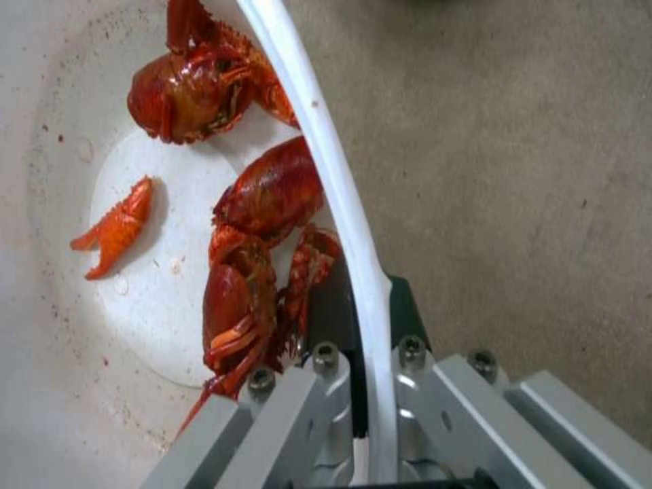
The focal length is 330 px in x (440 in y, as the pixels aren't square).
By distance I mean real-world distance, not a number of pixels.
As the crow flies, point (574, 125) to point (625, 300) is 26.9cm.
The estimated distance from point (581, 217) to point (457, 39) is 36.3cm.
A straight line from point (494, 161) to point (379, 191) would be 24.1cm long.
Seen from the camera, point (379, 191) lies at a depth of 76.5cm.
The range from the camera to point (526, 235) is 67.4cm.
